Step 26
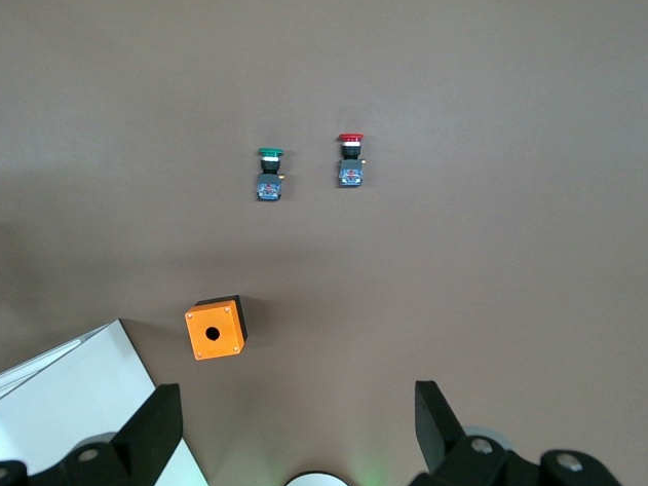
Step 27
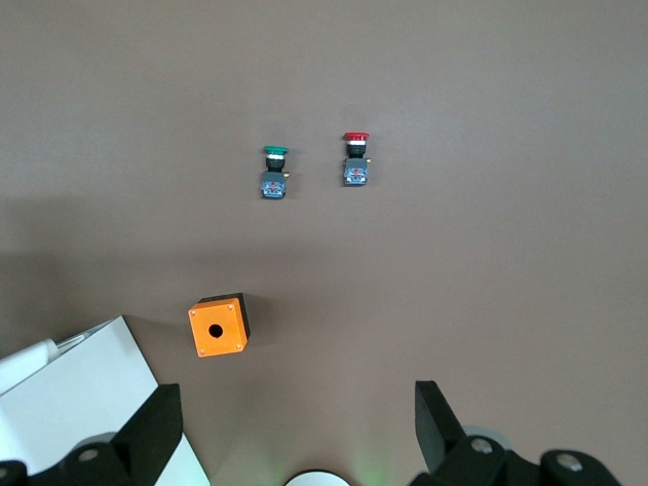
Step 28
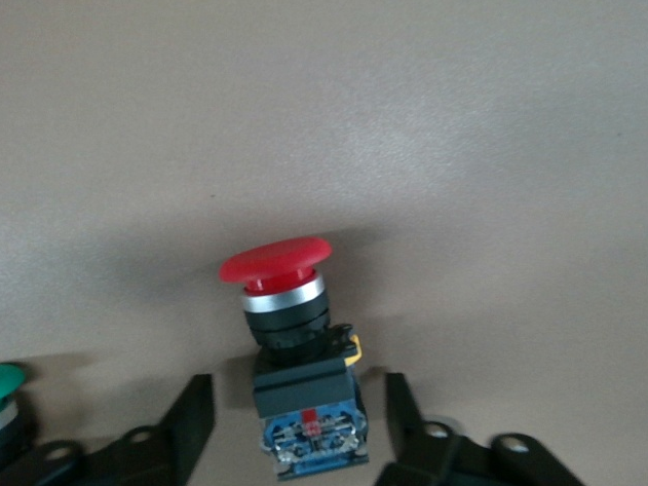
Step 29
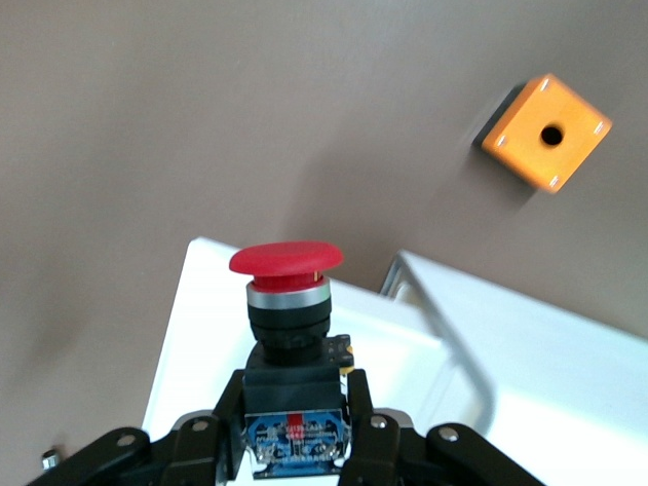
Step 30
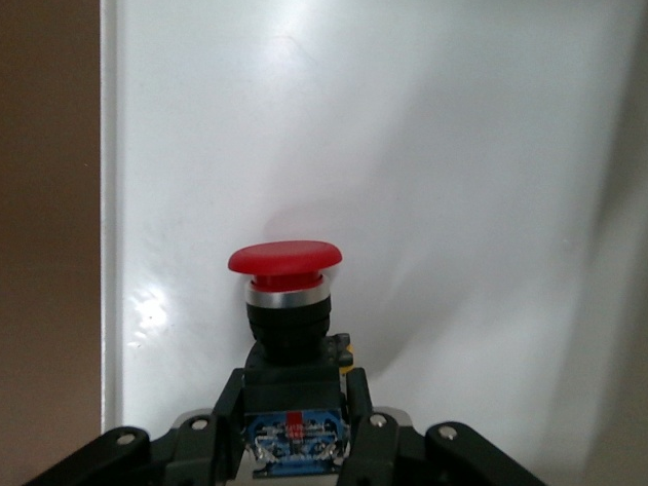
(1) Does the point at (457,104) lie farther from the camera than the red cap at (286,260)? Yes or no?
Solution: yes
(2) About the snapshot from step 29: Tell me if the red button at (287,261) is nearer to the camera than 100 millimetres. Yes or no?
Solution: no
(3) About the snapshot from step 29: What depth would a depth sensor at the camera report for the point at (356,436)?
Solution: The depth is 113 millimetres.
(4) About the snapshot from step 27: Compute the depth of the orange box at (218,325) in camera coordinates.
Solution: Somewhere near 619 millimetres.
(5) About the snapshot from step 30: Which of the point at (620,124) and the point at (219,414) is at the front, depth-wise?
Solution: The point at (219,414).
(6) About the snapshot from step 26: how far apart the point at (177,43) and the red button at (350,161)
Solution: I'd say 321 millimetres.
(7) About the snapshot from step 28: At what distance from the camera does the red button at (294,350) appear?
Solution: Estimated at 140 millimetres.
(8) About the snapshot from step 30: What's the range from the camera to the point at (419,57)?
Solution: About 165 millimetres from the camera.
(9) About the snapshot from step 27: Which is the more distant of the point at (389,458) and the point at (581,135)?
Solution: Looks like the point at (389,458).
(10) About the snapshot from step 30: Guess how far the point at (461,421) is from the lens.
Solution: 200 millimetres from the camera.
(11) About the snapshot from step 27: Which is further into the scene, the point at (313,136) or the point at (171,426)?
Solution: the point at (313,136)
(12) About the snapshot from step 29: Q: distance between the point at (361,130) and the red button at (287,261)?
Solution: 315 millimetres or so.
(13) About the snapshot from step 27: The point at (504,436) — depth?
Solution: Roughly 698 millimetres.
